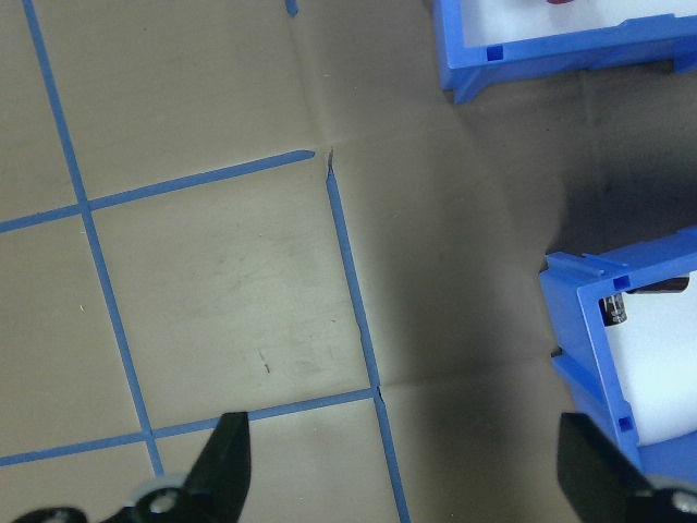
distance camera pixel (665, 414)
Roughly is fine.
Answer:
47 centimetres
distance camera pixel (533, 306)
Roughly is fine.
Answer:
47 centimetres
distance camera pixel (237, 385)
Roughly is fine.
Answer:
51 centimetres
distance camera pixel (106, 307)
Roughly is fine.
Answer:
50 centimetres
distance camera pixel (528, 138)
Roughly is fine.
Answer:
45 centimetres
distance camera pixel (471, 386)
Roughly is fine.
Answer:
49 centimetres
